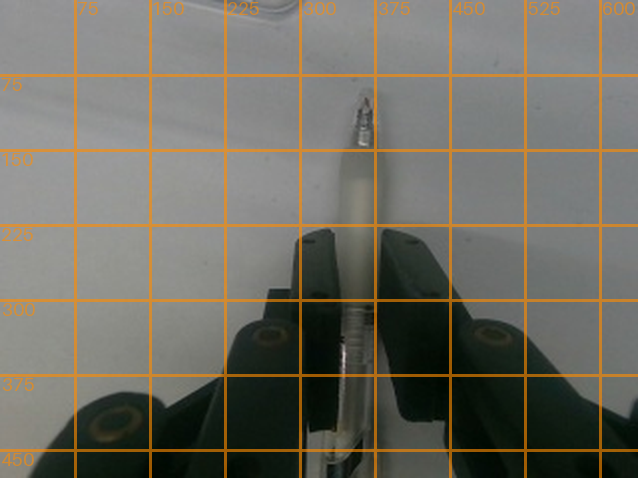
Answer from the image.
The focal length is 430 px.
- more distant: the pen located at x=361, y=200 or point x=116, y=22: point x=116, y=22
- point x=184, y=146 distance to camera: 12.0 centimeters
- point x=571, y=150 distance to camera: 11.3 centimeters
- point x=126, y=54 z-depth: 12.3 centimeters
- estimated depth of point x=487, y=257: 11.2 centimeters
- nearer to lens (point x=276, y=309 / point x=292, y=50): point x=276, y=309
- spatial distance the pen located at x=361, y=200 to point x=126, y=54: 8.1 centimeters
